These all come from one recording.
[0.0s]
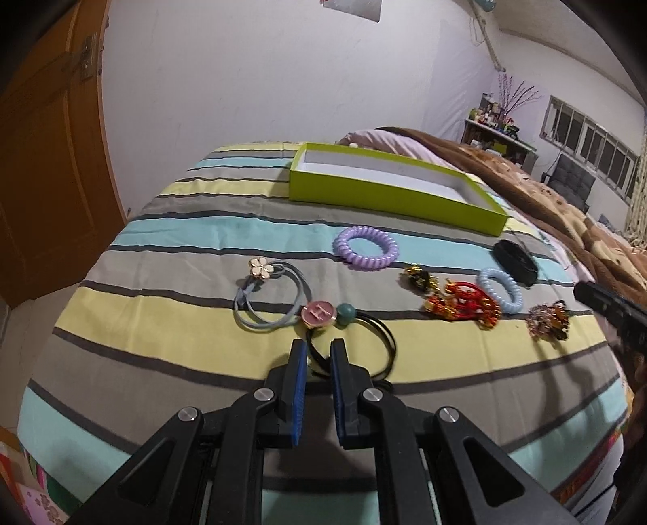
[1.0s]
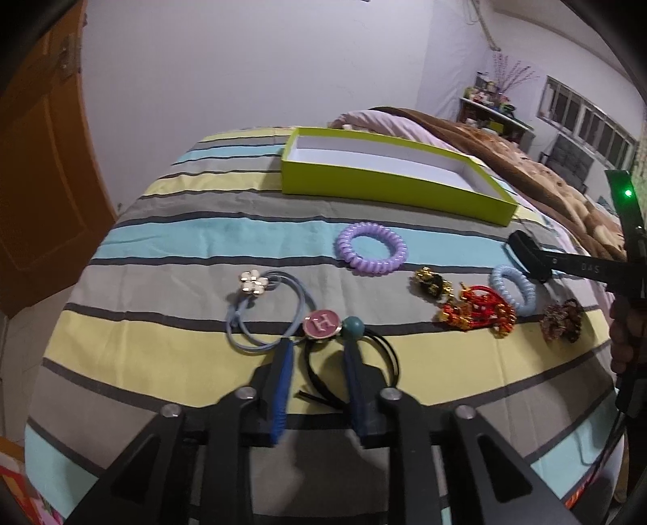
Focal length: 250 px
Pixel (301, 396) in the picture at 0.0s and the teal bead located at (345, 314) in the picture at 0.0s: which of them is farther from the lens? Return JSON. {"answer": "teal bead located at (345, 314) in the picture at 0.0s"}
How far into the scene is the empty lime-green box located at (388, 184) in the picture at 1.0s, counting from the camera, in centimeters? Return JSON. {"answer_cm": 21.9}
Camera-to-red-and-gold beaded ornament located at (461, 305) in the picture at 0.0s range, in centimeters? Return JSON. {"answer_cm": 16.6}
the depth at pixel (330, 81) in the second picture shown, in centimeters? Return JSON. {"answer_cm": 106.6}
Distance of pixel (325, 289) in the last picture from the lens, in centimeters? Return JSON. {"answer_cm": 15.8}
